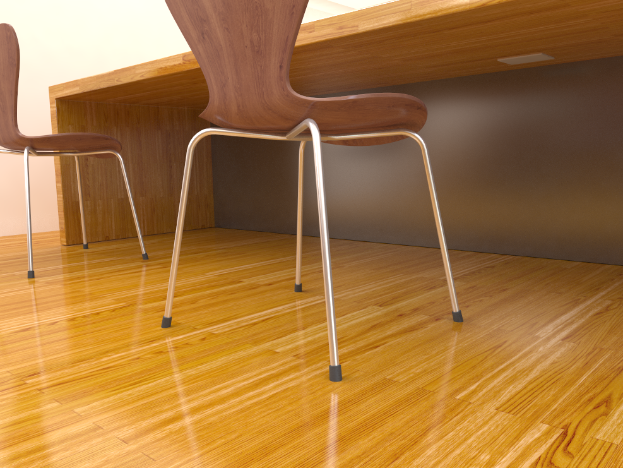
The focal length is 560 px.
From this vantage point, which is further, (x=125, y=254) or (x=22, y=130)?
(x=22, y=130)

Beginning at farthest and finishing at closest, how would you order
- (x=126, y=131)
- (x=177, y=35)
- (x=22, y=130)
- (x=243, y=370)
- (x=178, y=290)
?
(x=177, y=35)
(x=22, y=130)
(x=126, y=131)
(x=178, y=290)
(x=243, y=370)

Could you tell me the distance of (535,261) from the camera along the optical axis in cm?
163

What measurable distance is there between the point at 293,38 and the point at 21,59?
7.30ft

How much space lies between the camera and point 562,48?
4.45 feet

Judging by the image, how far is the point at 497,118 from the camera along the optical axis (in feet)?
5.63

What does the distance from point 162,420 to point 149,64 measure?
4.16 feet

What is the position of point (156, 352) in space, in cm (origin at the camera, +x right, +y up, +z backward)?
(-25, -19, -90)

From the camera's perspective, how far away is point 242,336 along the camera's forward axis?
97cm

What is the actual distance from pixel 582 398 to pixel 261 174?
1.89 metres

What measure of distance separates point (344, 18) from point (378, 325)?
25.0 inches

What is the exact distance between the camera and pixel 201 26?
0.91 metres

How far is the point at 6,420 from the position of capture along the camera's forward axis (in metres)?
0.67

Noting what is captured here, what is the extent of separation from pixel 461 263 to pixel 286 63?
984mm

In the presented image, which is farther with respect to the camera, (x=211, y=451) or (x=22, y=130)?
(x=22, y=130)

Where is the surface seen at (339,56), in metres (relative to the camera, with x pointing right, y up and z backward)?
(0.07, 0.44, -1.39)

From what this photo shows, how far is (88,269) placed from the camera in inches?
65.0

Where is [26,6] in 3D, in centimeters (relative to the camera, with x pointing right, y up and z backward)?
(-130, 103, -253)

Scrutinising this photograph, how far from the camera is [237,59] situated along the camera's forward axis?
0.87 meters

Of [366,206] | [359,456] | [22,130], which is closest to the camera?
[359,456]

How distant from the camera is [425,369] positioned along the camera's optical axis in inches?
31.6

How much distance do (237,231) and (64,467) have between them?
6.45 ft

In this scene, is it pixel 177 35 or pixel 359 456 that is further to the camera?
pixel 177 35
